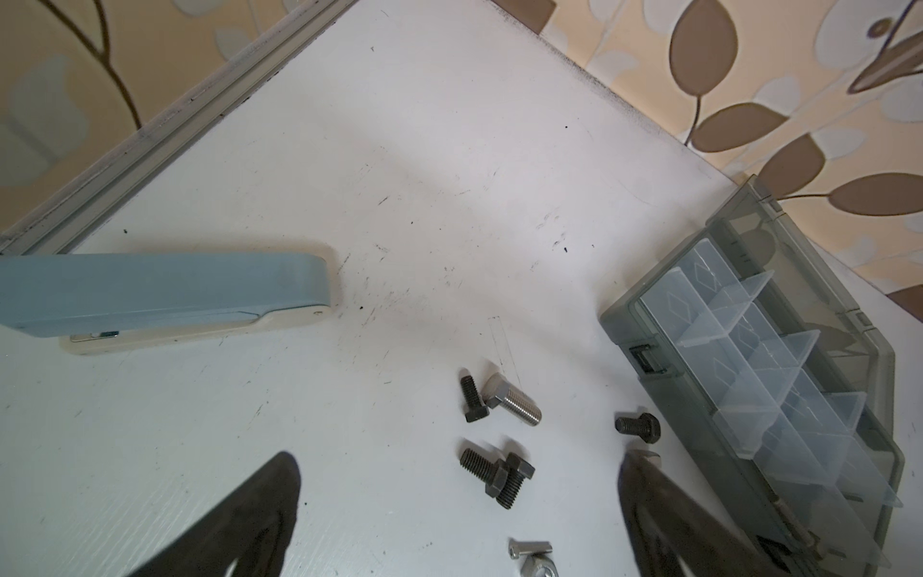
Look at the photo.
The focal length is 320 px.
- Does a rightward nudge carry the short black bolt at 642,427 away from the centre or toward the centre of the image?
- away from the centre
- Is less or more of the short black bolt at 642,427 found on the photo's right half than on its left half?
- more
